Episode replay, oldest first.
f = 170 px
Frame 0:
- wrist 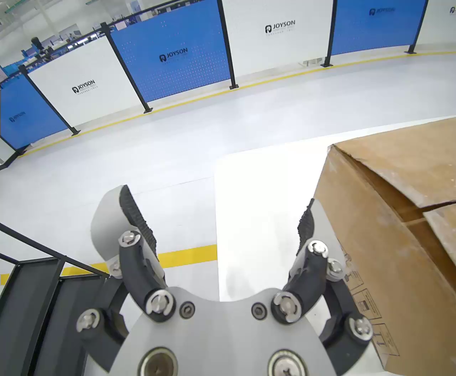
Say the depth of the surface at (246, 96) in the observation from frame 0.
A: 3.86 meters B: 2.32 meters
B
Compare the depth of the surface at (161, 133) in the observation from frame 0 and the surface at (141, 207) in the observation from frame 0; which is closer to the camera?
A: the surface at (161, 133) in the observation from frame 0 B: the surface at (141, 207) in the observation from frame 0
B
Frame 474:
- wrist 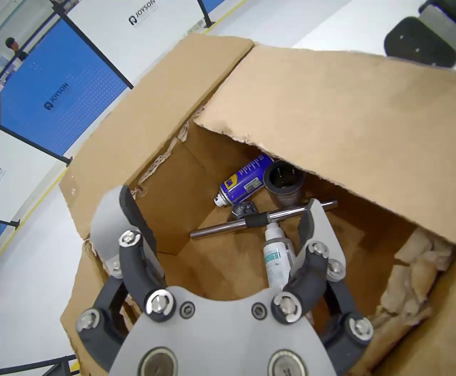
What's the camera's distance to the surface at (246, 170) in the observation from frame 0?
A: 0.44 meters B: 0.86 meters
A
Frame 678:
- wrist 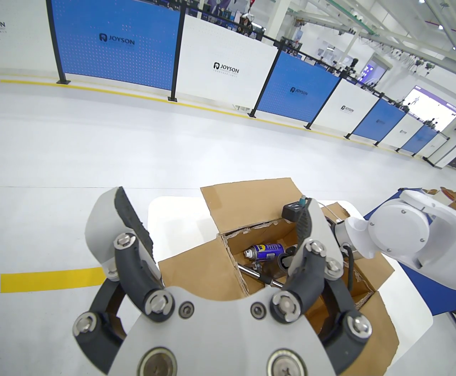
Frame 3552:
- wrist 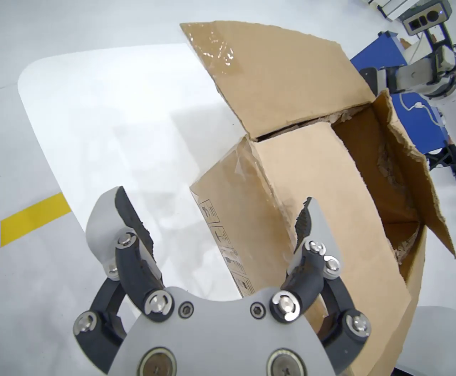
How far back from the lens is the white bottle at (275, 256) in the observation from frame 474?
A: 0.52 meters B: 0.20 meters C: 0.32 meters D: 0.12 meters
B
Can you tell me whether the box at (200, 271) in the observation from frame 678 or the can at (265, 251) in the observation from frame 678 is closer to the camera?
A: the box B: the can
A
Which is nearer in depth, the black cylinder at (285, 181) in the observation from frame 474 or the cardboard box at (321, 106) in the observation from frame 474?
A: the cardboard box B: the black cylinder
A
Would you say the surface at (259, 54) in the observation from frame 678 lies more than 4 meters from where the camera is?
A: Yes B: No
B
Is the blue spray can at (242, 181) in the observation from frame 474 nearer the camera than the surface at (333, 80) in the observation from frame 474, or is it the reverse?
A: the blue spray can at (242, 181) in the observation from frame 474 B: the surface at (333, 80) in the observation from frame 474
B
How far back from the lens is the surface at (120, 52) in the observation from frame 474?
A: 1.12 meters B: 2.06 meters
B
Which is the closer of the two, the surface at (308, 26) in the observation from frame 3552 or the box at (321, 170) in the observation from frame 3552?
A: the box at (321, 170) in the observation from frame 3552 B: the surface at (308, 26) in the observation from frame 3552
A
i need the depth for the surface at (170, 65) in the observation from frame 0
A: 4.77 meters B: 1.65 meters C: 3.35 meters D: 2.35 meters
D
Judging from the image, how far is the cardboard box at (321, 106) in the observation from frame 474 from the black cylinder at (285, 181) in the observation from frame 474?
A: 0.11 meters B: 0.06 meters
A
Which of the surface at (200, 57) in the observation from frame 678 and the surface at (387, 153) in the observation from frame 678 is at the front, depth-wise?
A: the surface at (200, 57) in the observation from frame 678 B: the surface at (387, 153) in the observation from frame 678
A
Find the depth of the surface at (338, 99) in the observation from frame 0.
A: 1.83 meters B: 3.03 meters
A
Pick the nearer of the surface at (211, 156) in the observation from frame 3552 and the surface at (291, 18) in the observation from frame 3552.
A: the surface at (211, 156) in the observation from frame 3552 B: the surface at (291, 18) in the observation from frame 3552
A
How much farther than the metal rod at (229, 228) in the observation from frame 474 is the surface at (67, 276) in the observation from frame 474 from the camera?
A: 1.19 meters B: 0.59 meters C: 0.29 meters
A
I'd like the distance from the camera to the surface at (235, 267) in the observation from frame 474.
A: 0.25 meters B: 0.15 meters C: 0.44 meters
A
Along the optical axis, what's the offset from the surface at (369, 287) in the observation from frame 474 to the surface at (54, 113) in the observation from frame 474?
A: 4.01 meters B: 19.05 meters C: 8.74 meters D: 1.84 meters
D
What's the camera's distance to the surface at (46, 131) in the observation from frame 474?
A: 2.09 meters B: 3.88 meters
A
